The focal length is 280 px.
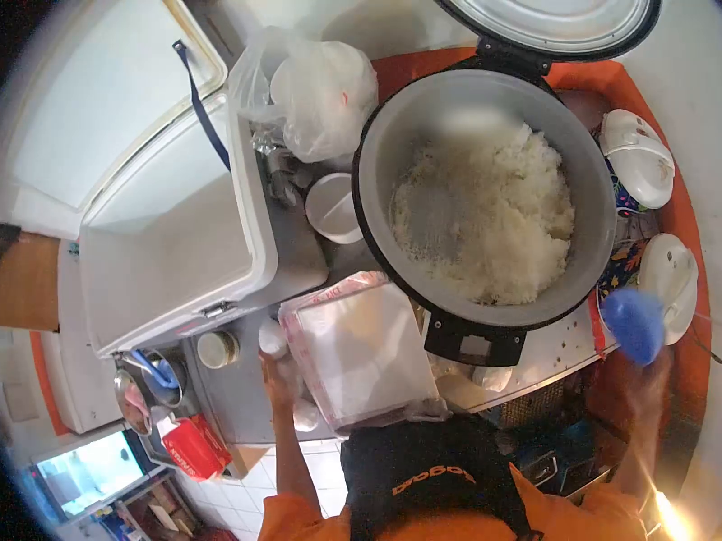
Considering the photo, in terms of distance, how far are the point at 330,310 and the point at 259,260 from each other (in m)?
0.340

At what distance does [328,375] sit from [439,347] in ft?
1.265

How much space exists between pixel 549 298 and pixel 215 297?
424 mm

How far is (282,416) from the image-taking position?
53.3 centimetres

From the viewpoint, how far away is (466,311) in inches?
11.10

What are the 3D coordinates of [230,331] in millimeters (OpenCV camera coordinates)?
(-351, 158, 666)

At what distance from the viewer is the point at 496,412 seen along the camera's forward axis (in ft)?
2.693

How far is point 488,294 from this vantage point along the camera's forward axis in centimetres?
37.2

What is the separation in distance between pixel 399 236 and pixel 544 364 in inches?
18.89

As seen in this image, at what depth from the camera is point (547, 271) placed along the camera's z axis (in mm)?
317

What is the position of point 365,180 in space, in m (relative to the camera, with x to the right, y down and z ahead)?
(0.004, -0.105, 0.310)

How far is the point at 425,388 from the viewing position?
54.2cm

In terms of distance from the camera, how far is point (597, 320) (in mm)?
517

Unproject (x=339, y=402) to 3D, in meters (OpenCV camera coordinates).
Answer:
(-0.057, 0.311, 0.599)

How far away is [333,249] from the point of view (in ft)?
1.902

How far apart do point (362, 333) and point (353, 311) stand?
53mm

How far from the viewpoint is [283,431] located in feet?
1.662
